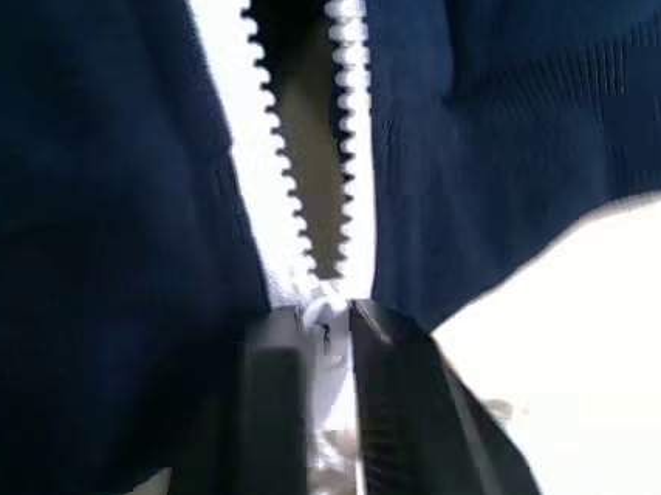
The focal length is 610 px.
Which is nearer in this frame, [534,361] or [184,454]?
[184,454]

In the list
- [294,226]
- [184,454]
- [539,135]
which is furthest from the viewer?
[539,135]

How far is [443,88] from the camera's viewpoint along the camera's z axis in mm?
113

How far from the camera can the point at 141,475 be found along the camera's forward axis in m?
0.08

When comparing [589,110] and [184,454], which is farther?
[589,110]

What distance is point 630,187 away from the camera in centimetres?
13.9

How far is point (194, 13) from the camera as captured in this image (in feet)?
0.25

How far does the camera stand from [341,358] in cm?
9.5

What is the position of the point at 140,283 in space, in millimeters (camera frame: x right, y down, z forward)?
(-26, 5, 83)

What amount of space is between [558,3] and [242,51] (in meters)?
0.07

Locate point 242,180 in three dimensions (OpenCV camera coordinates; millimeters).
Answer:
(-12, -9, 83)

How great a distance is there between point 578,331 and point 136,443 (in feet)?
0.38

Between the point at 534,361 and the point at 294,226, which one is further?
the point at 534,361

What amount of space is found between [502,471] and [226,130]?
0.05 metres

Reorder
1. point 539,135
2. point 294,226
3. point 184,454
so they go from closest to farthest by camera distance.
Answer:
point 184,454 → point 294,226 → point 539,135

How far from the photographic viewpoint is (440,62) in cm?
11.2

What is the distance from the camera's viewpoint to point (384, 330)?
78 millimetres

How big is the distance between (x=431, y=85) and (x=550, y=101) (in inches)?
1.08

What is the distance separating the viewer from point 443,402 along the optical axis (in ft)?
0.23

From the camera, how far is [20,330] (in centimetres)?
8.0

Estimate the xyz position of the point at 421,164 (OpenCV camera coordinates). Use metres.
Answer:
(0.016, -0.014, 0.109)

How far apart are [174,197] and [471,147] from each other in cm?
6.0
